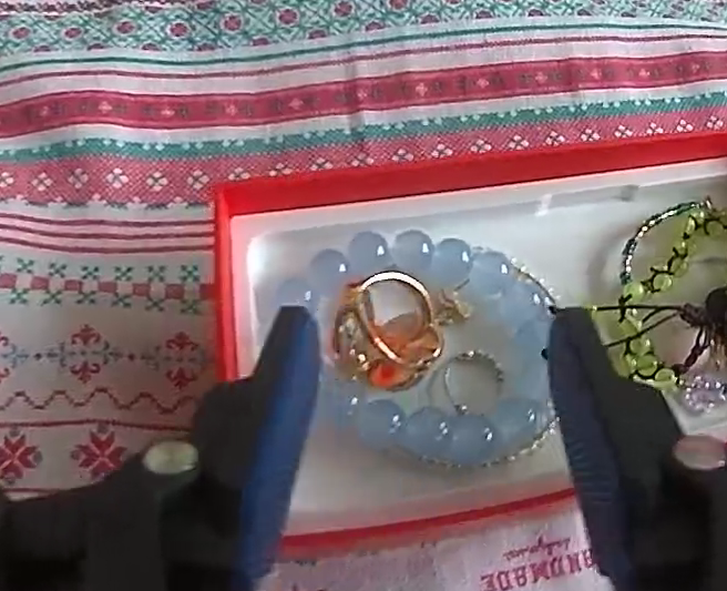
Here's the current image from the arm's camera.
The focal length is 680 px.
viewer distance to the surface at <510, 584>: 184mm
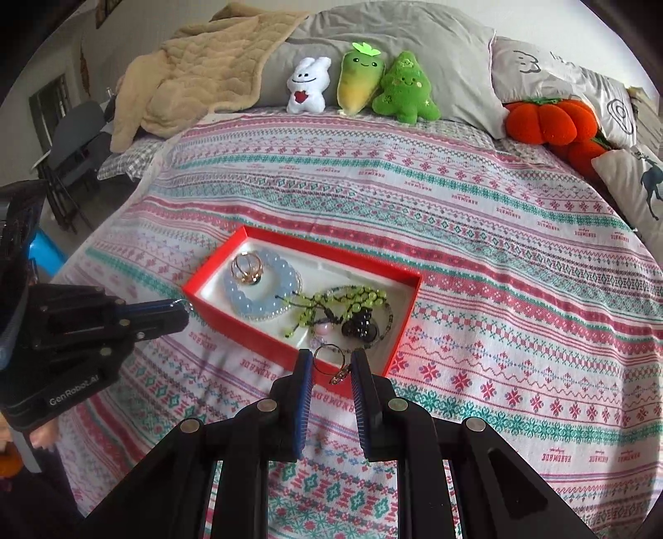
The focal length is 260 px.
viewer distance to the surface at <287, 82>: 526mm
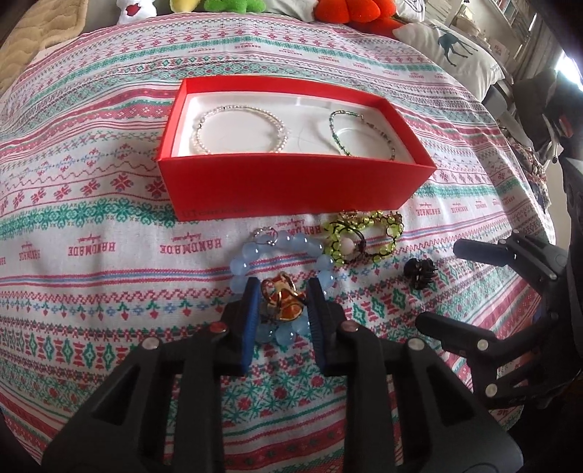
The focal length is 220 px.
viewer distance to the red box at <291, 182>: 125mm
